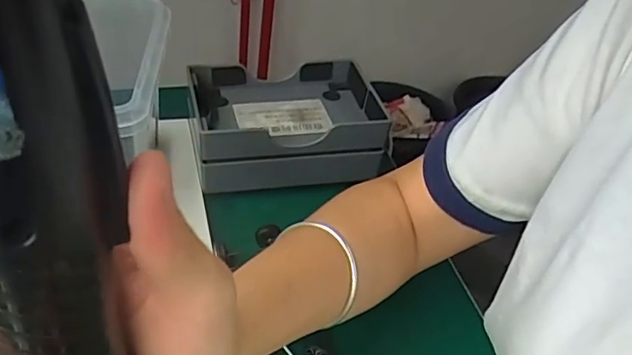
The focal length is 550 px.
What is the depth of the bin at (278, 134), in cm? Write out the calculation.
Edges: (190, 131), (388, 119)
Actual span ≈ 17.2 cm
Span in pixels = √((388 − 190)² + (131 − 119)²) = 198 px
Distance from the camera = focal length × actual span ÷ span in pixels = 550 × 17.2 ÷ 198 = 47.8 cm
